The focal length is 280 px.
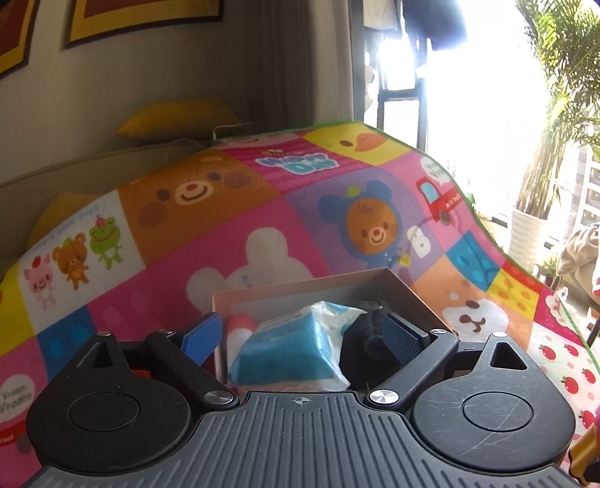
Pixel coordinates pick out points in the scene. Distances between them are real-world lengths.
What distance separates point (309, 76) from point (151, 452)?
0.667 m

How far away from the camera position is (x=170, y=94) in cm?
89.6

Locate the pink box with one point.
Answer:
(413, 291)

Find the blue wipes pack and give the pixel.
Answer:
[289,347]

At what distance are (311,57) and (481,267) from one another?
1.820ft

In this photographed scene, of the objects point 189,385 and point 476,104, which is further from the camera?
point 476,104

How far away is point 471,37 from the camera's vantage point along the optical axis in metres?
1.290

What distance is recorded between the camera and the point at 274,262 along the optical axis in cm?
33.1

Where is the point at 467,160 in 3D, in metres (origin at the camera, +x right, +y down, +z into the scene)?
(1.348, -0.703, 1.902)

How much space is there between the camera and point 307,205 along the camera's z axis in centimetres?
36.2

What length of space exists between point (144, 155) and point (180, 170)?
1.777 feet

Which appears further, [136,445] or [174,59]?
[174,59]

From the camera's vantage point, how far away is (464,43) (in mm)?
1269

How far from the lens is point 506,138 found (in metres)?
1.403

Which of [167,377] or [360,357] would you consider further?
[360,357]

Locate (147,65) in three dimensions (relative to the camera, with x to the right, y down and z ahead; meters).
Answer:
(-0.604, -0.718, 0.813)

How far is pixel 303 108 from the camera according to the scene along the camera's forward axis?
2.005 ft

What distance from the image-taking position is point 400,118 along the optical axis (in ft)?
8.682

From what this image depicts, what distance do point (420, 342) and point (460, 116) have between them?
2393 mm
